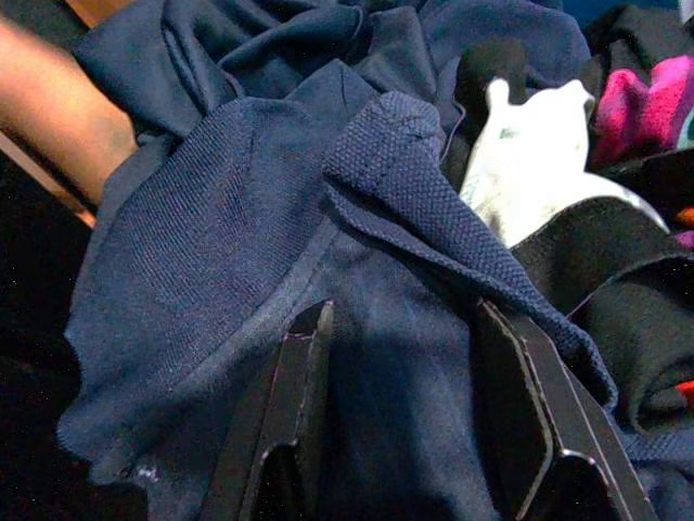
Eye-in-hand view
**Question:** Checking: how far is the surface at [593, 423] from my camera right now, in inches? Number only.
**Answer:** 2.7

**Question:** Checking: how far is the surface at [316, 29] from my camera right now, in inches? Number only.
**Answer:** 6.9

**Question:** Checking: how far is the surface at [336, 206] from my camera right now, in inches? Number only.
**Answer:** 4.4

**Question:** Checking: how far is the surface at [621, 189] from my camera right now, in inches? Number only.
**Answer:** 4.6

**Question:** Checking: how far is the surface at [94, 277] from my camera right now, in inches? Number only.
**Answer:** 4.7

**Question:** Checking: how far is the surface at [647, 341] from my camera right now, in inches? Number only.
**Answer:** 4.0

